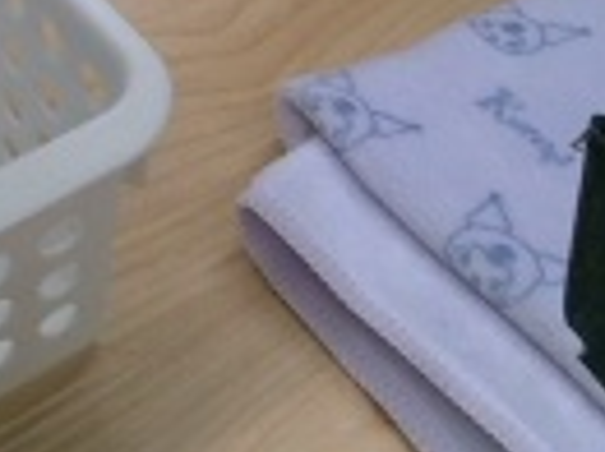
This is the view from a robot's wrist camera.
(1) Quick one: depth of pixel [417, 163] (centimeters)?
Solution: Close to 24.5 cm.
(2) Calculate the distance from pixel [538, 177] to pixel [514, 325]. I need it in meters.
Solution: Best guess: 0.040 m.
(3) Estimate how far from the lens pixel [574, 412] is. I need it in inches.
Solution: 8.5 in or so.
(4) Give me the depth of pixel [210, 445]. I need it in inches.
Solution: About 8.5 in from the camera.
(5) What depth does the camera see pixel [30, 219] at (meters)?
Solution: I'd say 0.145 m.
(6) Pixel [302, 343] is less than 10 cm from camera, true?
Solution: No
